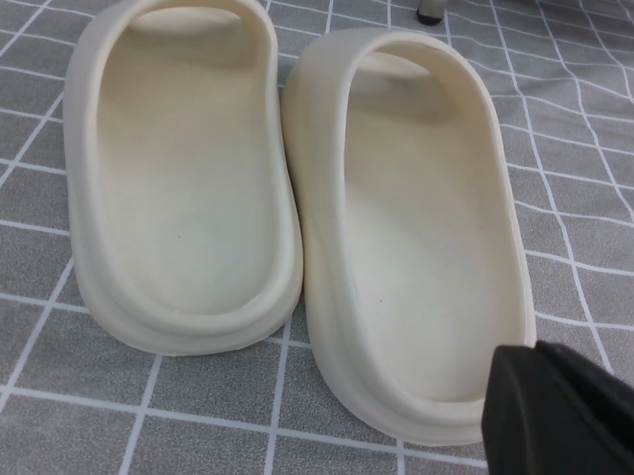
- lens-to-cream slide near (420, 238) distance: 0.279 meters
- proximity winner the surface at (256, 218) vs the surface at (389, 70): the surface at (256, 218)
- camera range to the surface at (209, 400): 0.221 meters
